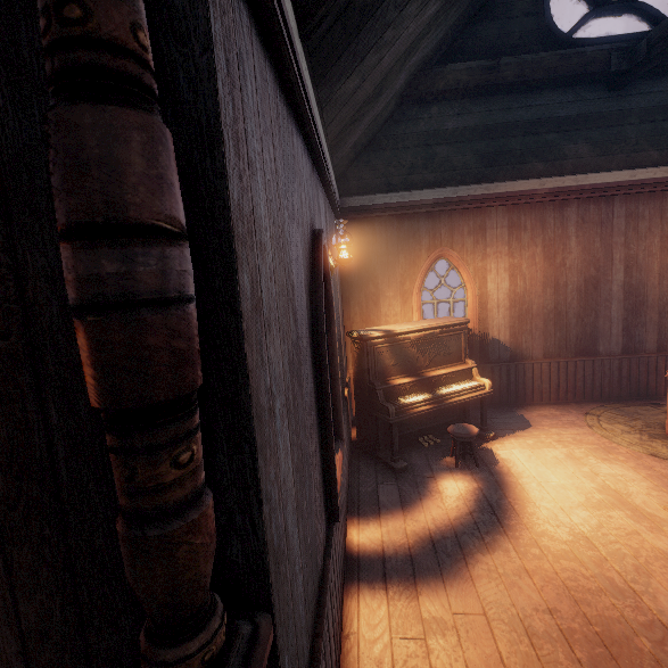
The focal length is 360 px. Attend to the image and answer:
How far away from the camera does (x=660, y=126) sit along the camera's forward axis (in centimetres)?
623

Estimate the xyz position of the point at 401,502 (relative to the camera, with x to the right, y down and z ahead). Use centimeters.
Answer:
(79, 199, 437)

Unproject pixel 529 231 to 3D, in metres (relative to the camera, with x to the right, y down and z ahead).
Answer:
(3.55, -1.87, 6.60)

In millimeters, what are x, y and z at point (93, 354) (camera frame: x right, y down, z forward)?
(-488, 41, 736)

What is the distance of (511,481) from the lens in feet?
15.1

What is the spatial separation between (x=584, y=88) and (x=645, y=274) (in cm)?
345

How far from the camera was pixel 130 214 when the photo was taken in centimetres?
71

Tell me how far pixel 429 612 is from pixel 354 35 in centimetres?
493

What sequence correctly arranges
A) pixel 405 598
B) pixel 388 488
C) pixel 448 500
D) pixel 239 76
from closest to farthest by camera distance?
pixel 239 76 → pixel 405 598 → pixel 448 500 → pixel 388 488

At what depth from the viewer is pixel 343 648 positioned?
8.94 ft

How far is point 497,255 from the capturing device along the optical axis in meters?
6.70

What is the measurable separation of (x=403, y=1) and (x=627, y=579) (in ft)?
18.4

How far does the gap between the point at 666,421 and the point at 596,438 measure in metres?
1.00

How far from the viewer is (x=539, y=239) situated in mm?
6614

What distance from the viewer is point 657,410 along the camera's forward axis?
250 inches

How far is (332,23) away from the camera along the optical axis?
110 inches

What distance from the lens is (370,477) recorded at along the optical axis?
495 centimetres

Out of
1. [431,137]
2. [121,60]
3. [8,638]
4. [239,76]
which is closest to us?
[121,60]

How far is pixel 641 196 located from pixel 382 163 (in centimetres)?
456

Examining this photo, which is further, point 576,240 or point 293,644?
point 576,240

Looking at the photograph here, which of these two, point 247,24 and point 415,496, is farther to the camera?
point 415,496

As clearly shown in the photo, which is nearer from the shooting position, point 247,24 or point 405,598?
point 247,24

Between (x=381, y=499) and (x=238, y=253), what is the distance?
13.5 feet
